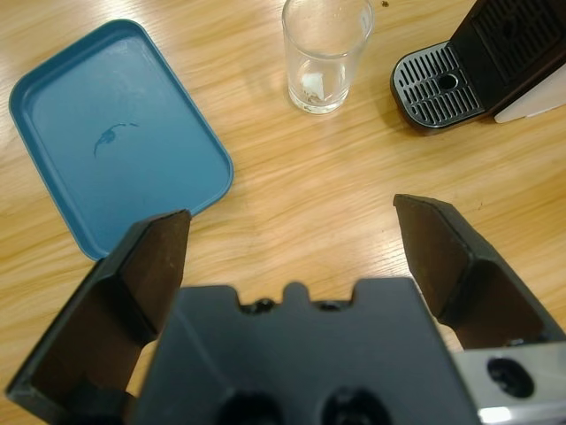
Question: Could you estimate how far the teal plastic tray located at x=107, y=142 is from the camera?
Options: 43.0 cm | 17.7 cm | 27.5 cm | 11.3 cm
Answer: 27.5 cm

Question: How far is the spot at x=377, y=133 from me, looking through this camera?
Options: 9.6 cm | 5.6 cm | 27.8 cm | 16.3 cm
Answer: 27.8 cm

Question: Can you tell how far the spot at x=248, y=257 is from the camera?
Options: 15.1 cm | 8.7 cm | 26.3 cm
Answer: 26.3 cm

Question: Give me the depth of the spot at x=415, y=73.
Options: 16.9 cm | 26.1 cm
Answer: 26.1 cm

Question: The spot at x=86, y=81 is how far from the camera?
Options: 43.4 cm | 102.1 cm | 66.6 cm | 28.3 cm
Answer: 28.3 cm

Question: Distance of the teal plastic tray located at x=107, y=142 relative to the spot at x=415, y=73?
Options: 16.7 cm | 32.4 cm
Answer: 32.4 cm

Question: what is distance of the spot at x=41, y=92 to the camera
Options: 47.7 cm | 28.2 cm
Answer: 28.2 cm

Question: Could you work out the distance between the spot at x=147, y=177 and the spot at x=377, y=133?
Options: 15.5 cm | 24.5 cm
Answer: 24.5 cm

